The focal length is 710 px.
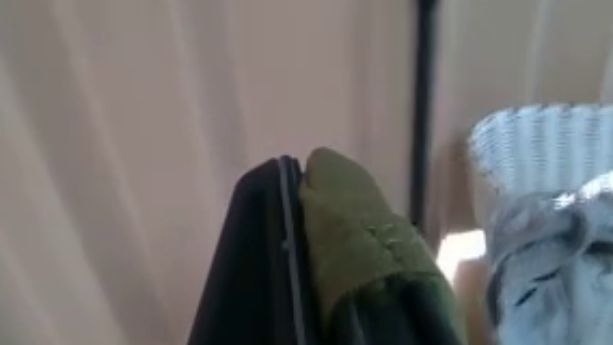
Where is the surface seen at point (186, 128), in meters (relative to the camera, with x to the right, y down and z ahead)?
(-0.144, -0.053, 0.839)

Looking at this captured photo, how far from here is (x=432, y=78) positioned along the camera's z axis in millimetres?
721

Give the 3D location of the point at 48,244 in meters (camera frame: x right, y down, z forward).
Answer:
(-0.319, 0.089, 0.842)

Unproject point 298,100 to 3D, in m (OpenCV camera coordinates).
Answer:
(-0.012, -0.095, 0.943)

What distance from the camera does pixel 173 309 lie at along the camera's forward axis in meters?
1.05

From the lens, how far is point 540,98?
1224mm

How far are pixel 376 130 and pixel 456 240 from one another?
37.5 cm

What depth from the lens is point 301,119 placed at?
0.96 meters

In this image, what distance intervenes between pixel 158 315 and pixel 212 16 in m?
0.47

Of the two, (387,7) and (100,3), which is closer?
(100,3)

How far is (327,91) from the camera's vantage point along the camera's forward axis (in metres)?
0.96

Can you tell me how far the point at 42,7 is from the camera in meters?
0.71

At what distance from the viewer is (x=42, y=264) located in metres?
0.87

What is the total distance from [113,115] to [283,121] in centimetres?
23.6

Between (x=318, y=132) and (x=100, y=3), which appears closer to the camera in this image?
(x=100, y=3)

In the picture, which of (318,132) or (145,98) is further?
(318,132)

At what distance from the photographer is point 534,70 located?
117.5cm

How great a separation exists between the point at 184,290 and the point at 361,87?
15.33 inches

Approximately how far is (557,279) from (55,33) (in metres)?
0.59

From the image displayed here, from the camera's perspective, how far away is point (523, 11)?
3.544ft

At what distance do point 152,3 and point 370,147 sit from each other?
0.44 metres
